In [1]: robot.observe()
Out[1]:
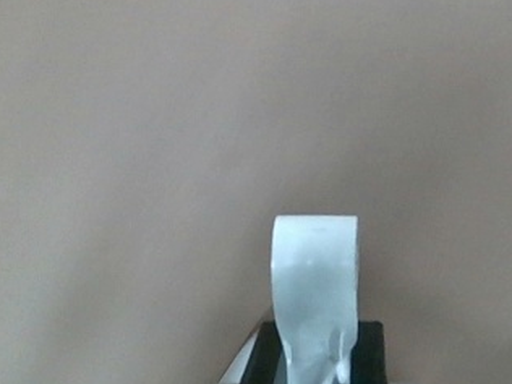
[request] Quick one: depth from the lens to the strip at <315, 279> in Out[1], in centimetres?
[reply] 15.3
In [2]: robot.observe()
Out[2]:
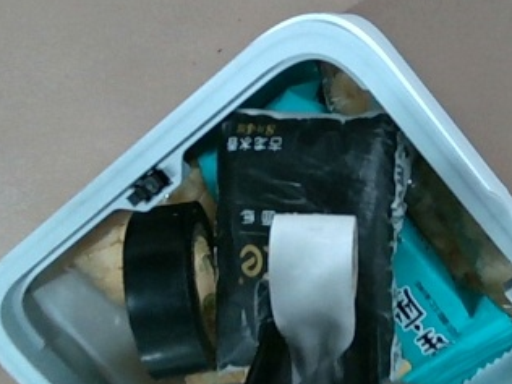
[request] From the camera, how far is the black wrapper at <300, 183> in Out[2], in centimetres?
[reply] 16.7
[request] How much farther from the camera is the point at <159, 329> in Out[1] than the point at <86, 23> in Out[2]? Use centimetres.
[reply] 14.8
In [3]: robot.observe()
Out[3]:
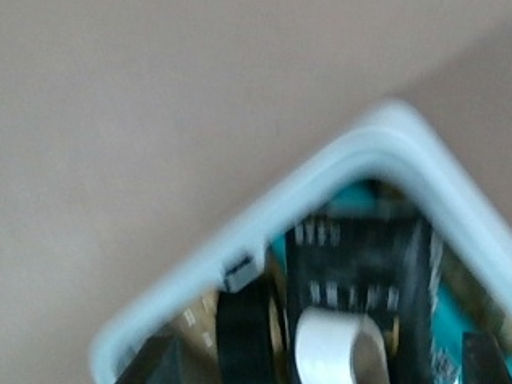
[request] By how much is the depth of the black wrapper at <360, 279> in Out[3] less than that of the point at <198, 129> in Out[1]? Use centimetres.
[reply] 17.1
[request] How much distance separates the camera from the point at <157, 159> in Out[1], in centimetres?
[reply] 38.7
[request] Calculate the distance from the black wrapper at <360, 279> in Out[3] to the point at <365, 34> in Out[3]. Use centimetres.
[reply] 14.4
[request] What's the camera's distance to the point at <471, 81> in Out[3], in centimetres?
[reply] 29.2
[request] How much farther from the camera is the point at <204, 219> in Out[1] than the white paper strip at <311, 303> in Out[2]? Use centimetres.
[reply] 25.0
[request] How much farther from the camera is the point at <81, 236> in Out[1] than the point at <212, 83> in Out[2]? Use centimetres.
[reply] 26.0
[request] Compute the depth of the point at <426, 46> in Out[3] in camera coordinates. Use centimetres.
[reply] 29.3
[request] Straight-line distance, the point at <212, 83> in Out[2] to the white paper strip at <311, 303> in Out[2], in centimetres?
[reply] 5.9
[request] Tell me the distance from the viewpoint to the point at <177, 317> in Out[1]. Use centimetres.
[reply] 42.9
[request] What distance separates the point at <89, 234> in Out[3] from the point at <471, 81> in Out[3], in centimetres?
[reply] 22.2
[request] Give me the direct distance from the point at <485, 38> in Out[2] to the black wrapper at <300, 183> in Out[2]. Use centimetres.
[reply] 13.5
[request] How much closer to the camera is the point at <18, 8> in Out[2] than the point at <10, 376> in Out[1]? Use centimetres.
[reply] 18.6
